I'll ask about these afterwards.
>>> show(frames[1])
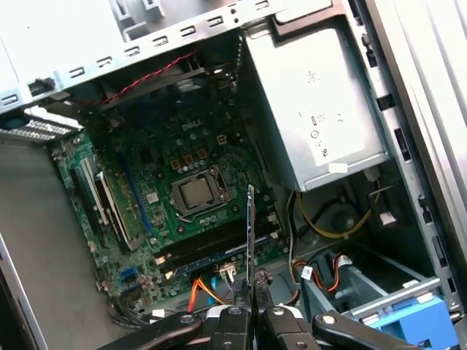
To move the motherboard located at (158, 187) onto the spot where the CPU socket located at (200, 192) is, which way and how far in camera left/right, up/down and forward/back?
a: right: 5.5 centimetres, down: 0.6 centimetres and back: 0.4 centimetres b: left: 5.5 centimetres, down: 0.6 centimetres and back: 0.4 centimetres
a
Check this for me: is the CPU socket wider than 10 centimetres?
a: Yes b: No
b
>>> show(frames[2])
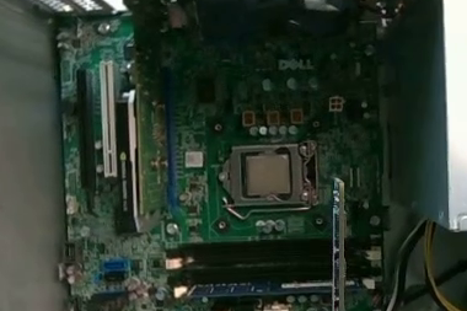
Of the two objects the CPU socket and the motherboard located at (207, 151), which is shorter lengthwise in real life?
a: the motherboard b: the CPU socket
b
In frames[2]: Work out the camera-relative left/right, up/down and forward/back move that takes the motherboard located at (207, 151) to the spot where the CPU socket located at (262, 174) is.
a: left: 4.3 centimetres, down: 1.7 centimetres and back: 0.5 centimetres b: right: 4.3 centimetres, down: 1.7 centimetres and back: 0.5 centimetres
b
